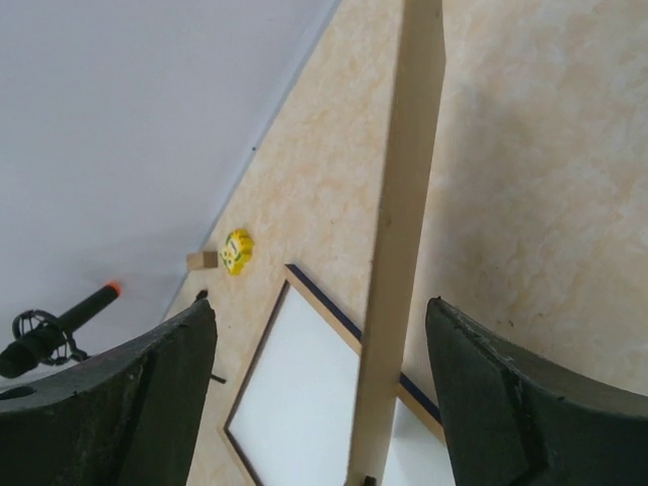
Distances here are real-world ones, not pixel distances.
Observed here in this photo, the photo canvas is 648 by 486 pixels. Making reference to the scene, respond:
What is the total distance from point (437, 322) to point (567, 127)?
1.078ft

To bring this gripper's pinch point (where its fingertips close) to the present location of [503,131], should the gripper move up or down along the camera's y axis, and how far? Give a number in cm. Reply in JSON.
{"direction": "up", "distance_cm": 13.0}

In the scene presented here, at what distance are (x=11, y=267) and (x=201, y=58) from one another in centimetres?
44.8

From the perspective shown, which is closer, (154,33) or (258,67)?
(154,33)

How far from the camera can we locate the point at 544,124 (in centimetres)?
39.2

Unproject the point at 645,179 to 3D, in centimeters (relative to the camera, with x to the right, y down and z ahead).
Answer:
(25.3, -5.0, 33.6)

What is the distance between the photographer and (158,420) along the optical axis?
9.6 cm

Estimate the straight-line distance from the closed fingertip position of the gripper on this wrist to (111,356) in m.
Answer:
0.070

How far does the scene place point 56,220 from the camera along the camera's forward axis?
66.4 cm

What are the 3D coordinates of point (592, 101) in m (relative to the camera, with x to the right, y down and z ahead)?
(0.228, -0.120, 0.364)

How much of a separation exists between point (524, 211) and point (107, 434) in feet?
1.321

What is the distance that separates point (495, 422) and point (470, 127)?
15.96 inches

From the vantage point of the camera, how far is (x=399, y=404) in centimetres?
49.8

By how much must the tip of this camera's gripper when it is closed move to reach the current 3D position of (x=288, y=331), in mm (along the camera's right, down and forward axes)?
(-51, 107, 490)

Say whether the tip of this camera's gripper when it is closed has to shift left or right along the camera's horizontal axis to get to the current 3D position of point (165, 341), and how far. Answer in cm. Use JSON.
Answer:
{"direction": "left", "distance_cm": 3.6}

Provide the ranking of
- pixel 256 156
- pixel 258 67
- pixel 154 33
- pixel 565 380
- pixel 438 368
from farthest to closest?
1. pixel 256 156
2. pixel 258 67
3. pixel 154 33
4. pixel 438 368
5. pixel 565 380

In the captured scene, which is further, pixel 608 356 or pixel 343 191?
pixel 343 191

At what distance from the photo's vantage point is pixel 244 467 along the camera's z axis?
0.694 m

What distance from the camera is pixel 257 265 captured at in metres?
0.700

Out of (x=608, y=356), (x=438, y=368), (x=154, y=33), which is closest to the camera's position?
(x=438, y=368)

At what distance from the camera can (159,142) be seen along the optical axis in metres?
0.645

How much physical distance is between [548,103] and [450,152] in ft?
0.340

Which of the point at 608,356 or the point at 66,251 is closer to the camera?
the point at 608,356

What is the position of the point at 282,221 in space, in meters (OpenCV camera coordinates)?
(-0.061, -0.032, 0.655)

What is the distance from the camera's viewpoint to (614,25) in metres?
0.354

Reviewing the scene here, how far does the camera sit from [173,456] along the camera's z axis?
0.346ft

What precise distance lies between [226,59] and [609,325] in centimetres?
54.6
